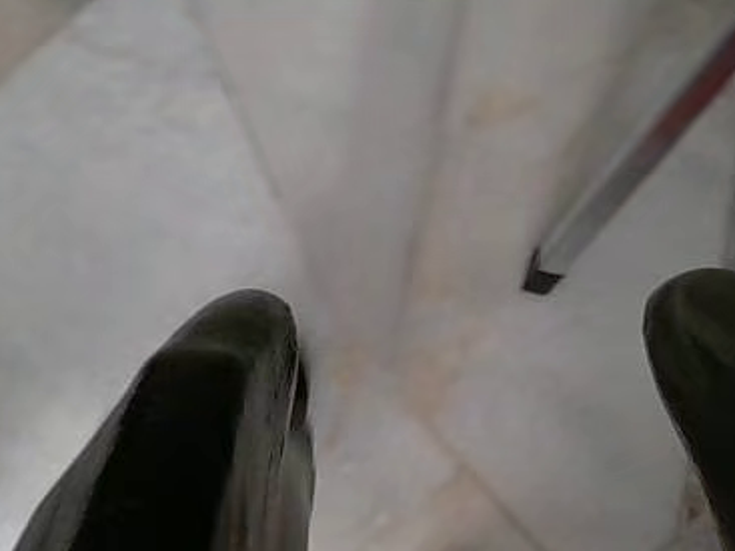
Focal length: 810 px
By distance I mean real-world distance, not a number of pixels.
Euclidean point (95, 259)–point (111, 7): 0.190 m
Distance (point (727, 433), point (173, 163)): 0.568 m
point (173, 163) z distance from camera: 0.610 m
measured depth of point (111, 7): 0.597 m
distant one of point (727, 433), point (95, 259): point (95, 259)
